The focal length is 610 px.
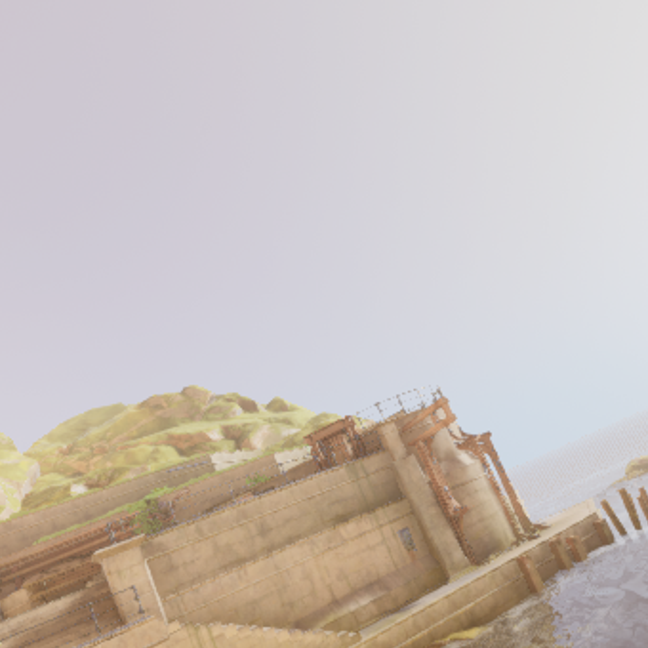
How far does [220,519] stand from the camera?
2169cm

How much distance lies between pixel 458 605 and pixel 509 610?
7.10 feet

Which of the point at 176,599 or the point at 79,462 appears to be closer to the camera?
the point at 176,599

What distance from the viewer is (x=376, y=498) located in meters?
23.9

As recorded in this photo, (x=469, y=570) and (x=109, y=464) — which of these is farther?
(x=109, y=464)

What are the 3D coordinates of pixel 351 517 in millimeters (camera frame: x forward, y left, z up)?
(23181, -1144, -7748)

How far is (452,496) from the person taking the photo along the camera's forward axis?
23.9m

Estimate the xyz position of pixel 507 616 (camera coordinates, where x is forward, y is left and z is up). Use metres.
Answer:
(20.05, -6.63, -10.64)

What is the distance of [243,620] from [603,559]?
46.8ft

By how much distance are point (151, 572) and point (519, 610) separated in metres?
12.9

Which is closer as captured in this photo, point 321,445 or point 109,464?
point 321,445

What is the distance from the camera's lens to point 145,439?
39752 millimetres

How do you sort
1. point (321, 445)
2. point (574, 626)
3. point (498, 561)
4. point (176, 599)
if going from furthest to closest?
1. point (321, 445)
2. point (498, 561)
3. point (176, 599)
4. point (574, 626)

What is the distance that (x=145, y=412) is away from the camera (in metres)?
43.5

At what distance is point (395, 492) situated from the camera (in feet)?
79.6

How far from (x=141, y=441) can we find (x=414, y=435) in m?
20.8

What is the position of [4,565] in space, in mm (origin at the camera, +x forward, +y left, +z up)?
(26223, 13073, -10288)

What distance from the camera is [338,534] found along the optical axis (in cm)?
2249

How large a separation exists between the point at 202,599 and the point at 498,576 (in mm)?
10416

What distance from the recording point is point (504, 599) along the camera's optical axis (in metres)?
20.3

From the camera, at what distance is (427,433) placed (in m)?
24.1

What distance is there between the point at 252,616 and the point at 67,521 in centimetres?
1268

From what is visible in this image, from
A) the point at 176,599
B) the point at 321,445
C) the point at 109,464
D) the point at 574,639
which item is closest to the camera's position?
the point at 574,639
